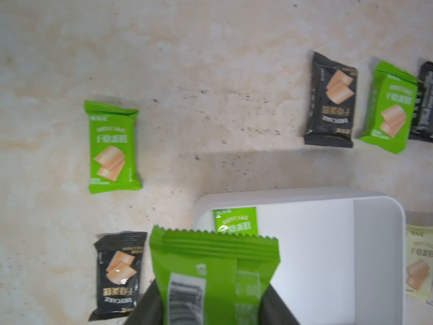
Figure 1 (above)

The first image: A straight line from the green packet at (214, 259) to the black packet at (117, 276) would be 16.6 cm long.
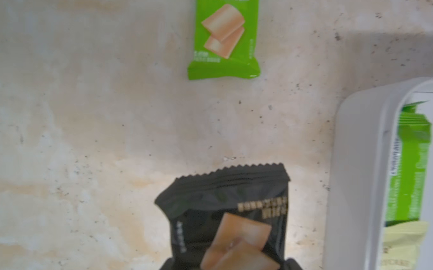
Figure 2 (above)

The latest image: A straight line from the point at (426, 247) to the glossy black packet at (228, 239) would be 20.0 cm long.
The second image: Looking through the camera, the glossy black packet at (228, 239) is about 6.8 cm away.
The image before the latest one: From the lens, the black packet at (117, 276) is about 18.1 cm away.
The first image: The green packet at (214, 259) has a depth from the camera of 6.8 cm.
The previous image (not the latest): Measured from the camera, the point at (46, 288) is 17.2 cm away.
